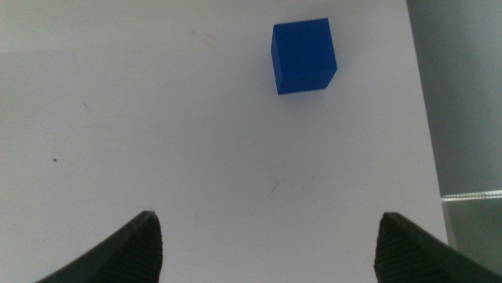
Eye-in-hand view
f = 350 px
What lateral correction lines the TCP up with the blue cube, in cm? right 3.9
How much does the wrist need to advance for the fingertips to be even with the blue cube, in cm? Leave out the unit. 21.9
